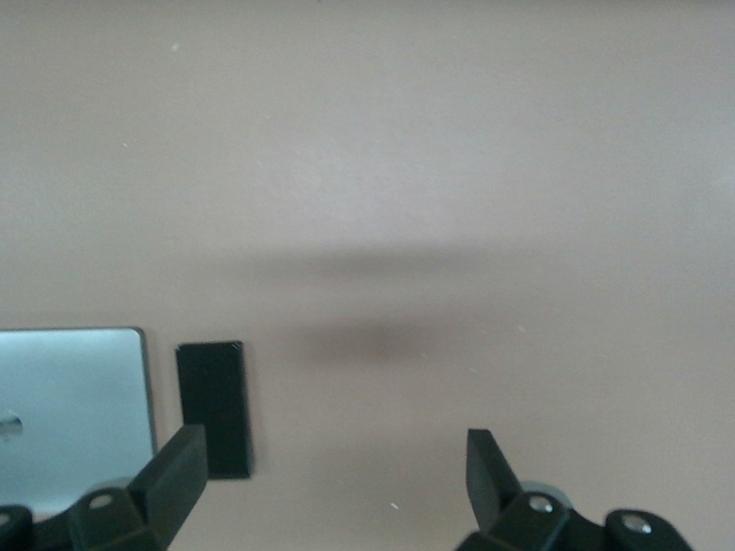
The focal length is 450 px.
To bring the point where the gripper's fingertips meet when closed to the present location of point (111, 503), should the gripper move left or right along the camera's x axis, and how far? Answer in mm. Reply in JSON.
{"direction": "left", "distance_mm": 51}

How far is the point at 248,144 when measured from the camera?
0.455 metres

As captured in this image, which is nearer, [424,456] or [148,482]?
[148,482]

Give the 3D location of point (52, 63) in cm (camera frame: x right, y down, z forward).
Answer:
(-32.1, -21.6, 44.4)

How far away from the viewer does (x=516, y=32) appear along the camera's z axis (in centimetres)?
44.1

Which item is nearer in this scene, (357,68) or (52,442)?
(357,68)

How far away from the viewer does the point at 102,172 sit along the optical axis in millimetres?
458

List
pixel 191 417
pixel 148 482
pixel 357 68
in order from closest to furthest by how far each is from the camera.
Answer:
1. pixel 148 482
2. pixel 357 68
3. pixel 191 417

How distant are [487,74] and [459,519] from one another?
0.491 m

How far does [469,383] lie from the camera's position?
0.491 meters

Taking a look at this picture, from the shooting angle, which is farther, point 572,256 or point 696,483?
point 696,483

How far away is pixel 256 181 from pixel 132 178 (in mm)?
130

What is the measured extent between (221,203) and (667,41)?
482 millimetres

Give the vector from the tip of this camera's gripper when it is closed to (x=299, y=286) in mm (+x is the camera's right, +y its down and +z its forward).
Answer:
(-65, -50, 311)

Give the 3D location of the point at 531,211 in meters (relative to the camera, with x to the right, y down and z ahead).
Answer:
(0.168, -0.069, 0.465)

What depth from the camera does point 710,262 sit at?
472 mm

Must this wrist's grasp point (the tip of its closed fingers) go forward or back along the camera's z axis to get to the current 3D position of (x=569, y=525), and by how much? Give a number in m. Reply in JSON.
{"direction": "back", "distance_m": 0.064}

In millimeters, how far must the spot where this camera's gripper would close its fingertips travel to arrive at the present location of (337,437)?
356

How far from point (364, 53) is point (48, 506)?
605 mm

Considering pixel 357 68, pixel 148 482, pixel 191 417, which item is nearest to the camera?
pixel 148 482

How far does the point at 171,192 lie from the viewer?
0.461 m

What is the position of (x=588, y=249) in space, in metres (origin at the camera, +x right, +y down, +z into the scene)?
(0.232, -0.029, 0.471)

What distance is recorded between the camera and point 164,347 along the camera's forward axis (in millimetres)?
483

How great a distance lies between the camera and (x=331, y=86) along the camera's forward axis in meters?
0.448

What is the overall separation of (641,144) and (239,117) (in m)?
0.415

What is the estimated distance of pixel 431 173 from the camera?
46.0 centimetres

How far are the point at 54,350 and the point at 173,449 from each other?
44.4cm
